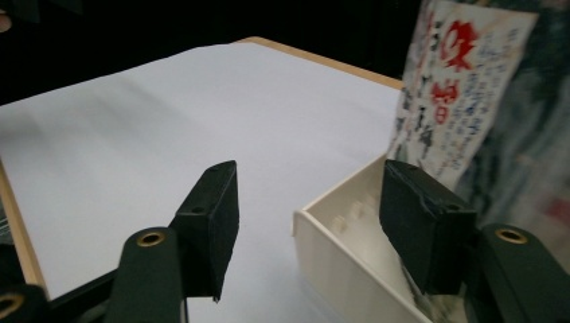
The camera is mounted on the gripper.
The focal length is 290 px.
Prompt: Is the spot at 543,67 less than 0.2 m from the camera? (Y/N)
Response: Y

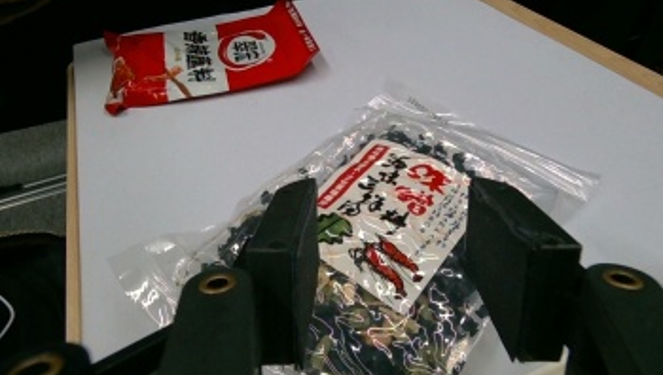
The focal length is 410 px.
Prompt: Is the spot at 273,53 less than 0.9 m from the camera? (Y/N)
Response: Y

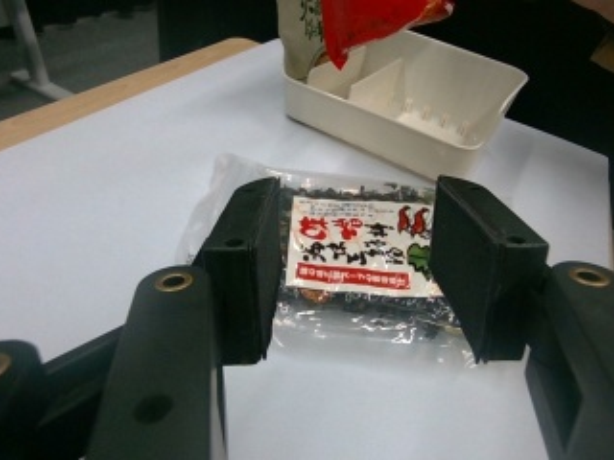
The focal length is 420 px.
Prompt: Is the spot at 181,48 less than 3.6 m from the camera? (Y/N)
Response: Y

